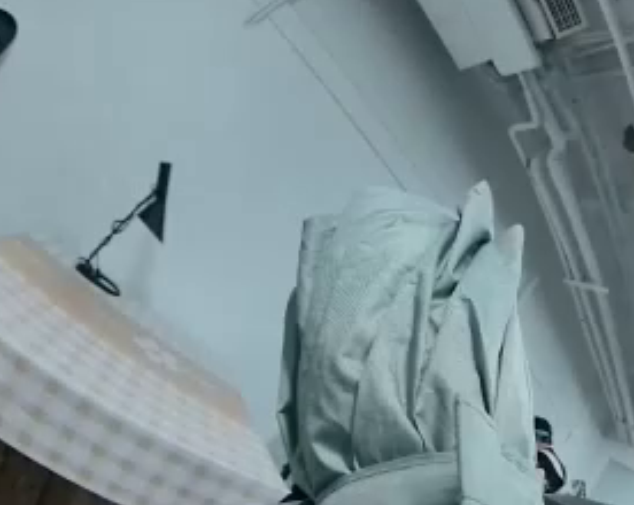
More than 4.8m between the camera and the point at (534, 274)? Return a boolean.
false
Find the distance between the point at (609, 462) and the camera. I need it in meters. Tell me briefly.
The point at (609, 462) appears at a camera distance of 3.18m.
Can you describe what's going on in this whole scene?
The view is tilted, with a bundle of pale, wrinkled fabric standing up in the foreground. To the left, a dark desk lamp stands on a surface draped with a checked cloth, in front of a plain pale wall. Pipes and a boxy unit run along the ceiling at the upper right.
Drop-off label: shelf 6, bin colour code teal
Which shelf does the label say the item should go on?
Shelf 6
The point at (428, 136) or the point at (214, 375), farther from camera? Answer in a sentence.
Ranking the point at (428, 136) and the point at (214, 375) by depth, the farther comes out as the point at (428, 136).
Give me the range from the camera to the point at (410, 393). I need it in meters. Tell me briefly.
The depth of the point at (410, 393) is 0.09m.
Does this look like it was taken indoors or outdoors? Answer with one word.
Indoors
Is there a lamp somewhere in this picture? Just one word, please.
Yes
